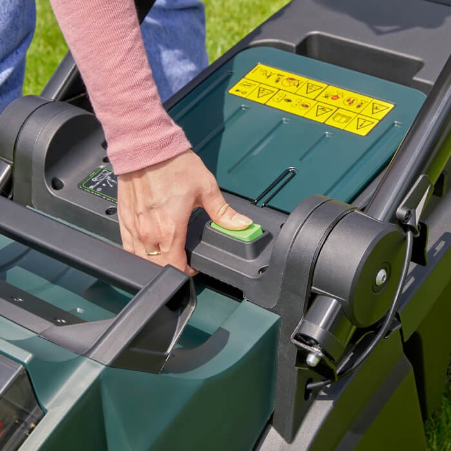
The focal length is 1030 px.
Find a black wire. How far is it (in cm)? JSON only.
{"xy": [385, 323], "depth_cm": 87.2}
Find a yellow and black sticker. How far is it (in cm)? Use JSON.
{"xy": [312, 100], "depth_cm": 107.1}
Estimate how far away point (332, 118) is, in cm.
104.5
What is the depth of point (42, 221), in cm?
87.7
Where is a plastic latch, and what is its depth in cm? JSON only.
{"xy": [240, 233], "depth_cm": 89.9}
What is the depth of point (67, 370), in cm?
75.2
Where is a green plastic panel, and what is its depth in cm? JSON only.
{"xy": [292, 136], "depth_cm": 103.4}
